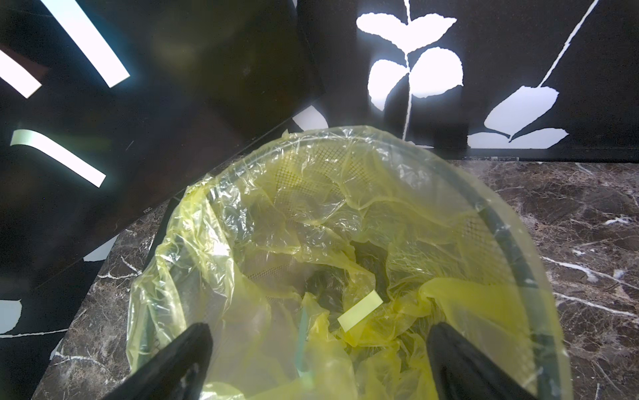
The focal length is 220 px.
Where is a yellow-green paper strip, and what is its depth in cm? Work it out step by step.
Pixel: (369, 303)
Edge pixels: (341, 325), (379, 296)
Size in the image = sqrt((379 - 341)^2 + (325 - 296)^2) = 48 px
Actual size ≈ 6.6 cm
Distance = focal length * actual size / size in the image = 220 * 6.6 / 48 = 30.2 cm
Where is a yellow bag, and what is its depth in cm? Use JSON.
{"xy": [340, 214], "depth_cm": 26.2}
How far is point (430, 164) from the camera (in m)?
0.141
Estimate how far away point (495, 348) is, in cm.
11.4
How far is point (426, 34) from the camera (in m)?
0.296
